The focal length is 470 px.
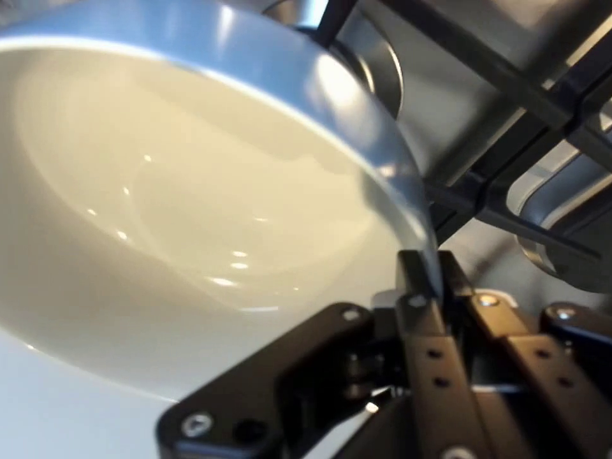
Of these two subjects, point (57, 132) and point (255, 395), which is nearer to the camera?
point (255, 395)

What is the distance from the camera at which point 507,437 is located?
81mm

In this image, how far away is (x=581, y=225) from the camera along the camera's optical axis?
31.4 cm

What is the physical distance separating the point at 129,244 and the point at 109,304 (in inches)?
1.18

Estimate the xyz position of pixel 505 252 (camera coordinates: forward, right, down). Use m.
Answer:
(0.397, 0.174, 0.020)

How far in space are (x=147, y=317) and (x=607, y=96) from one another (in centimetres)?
26.3

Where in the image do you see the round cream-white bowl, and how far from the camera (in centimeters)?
[194,192], 22.5 centimeters

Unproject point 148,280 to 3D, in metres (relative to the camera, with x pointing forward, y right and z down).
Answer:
(0.240, -0.078, 0.025)

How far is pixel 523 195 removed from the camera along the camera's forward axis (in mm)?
342

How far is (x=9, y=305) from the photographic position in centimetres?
20.4

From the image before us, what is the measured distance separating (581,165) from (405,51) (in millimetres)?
144

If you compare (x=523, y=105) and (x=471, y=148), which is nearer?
(x=523, y=105)

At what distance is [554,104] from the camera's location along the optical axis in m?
0.227

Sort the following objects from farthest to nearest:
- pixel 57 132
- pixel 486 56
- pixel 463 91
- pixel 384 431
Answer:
pixel 463 91 → pixel 486 56 → pixel 57 132 → pixel 384 431

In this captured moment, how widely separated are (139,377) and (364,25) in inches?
10.10

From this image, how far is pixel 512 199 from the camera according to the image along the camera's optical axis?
340 mm

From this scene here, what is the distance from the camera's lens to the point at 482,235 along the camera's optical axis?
39.4 centimetres

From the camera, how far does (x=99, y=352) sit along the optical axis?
0.742 feet
